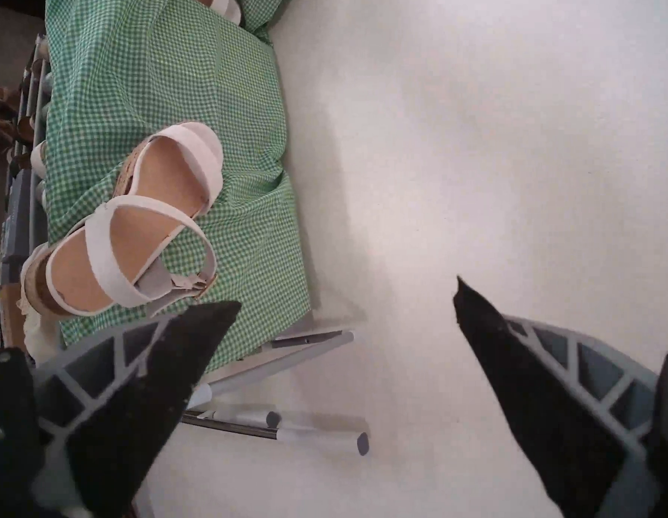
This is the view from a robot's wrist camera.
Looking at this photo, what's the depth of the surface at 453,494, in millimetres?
It's roughly 474 millimetres from the lens.
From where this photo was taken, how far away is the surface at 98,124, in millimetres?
The surface at 98,124 sits about 328 millimetres away.
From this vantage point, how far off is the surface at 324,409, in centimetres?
Roughly 59.7 centimetres.
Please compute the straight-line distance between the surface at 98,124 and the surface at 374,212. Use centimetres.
approx 36.3 centimetres
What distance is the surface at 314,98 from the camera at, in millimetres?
Maybe 595 millimetres.
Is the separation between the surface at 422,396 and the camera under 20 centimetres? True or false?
false
